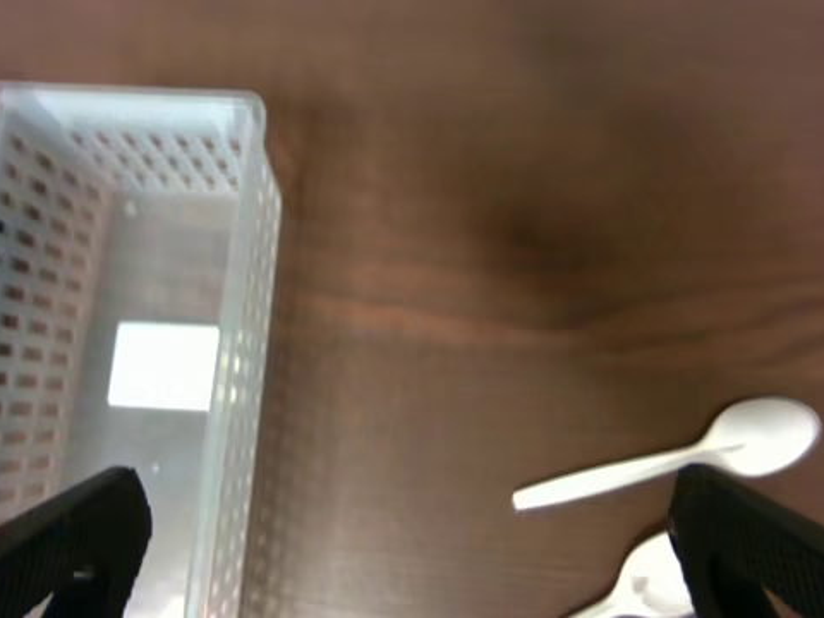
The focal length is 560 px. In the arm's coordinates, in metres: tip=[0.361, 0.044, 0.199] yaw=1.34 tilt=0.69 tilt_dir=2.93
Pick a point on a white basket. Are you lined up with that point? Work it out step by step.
White basket: pixel (258, 327)
Going straight down, the gripper lands at: (407, 472)
Offset right in the image ≈ -0.076 m
Offset up in the image ≈ 0.071 m
Image right, in the arm's axes = (cos(yaw), sin(yaw)) = (cos(1.34), sin(1.34)) = (0.229, 0.973)
Image up, in the arm's axes = (-sin(yaw), cos(yaw)) = (-0.973, 0.229)
Move = offset right · image right + offset up · image up = -0.076 · (0.229, 0.973) + 0.071 · (-0.973, 0.229) = (-0.086, -0.058) m
Goal = tip + move = (0.361, 0.044) + (-0.086, -0.058) = (0.275, -0.014) m
Length of the move = √((-0.086)² + (-0.058)²) = 0.104 m
Lined up (within 0.02 m)? 0.104 ≥ 0.02, so no
